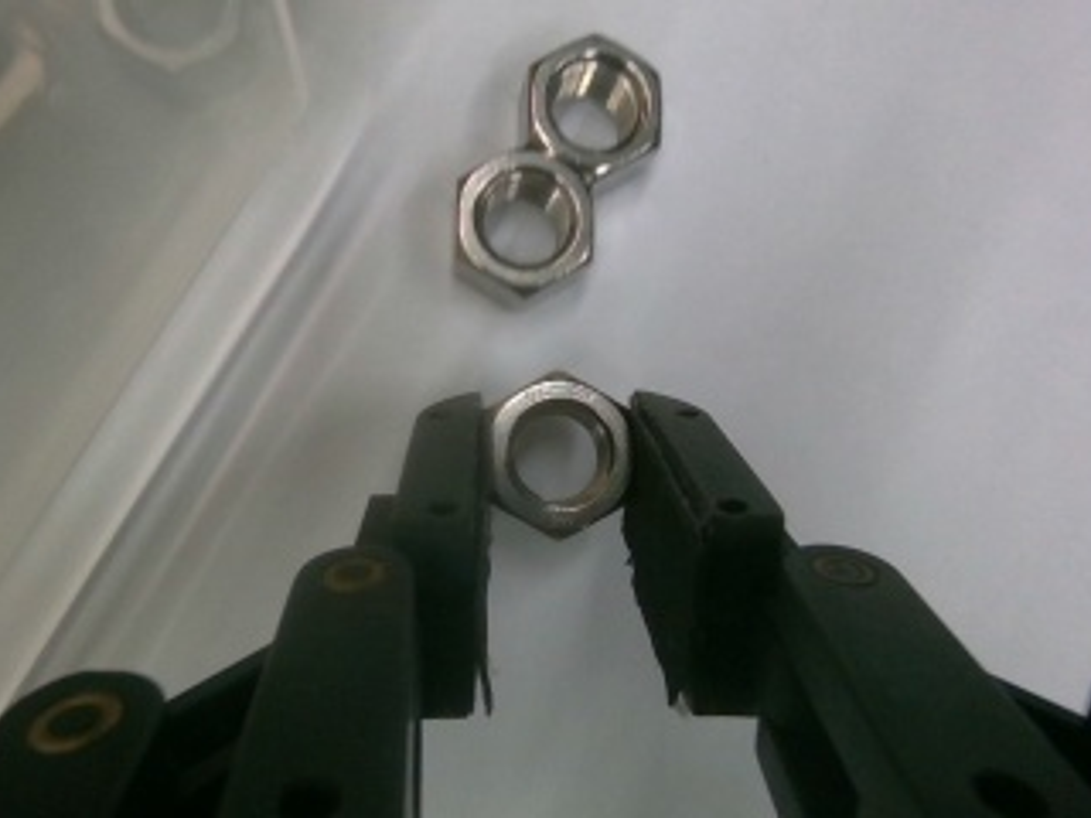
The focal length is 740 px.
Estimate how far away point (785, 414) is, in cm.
12.3
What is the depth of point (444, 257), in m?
0.12
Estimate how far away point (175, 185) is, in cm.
11.4
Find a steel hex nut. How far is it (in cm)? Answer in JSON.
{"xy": [594, 73], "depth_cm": 11.4}
